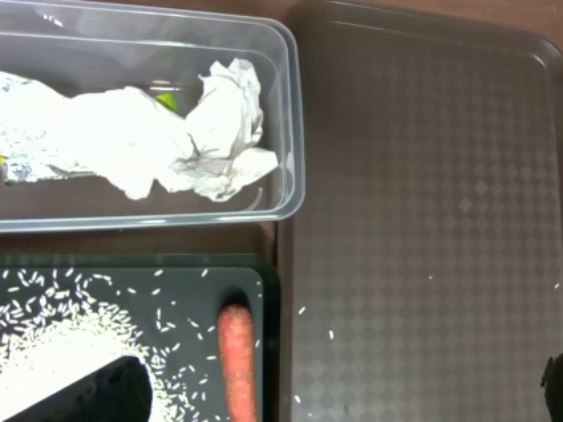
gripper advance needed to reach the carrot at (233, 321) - 18.6 centimetres.
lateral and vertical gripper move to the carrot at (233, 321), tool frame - Left by 8.2 centimetres; down by 13.4 centimetres.
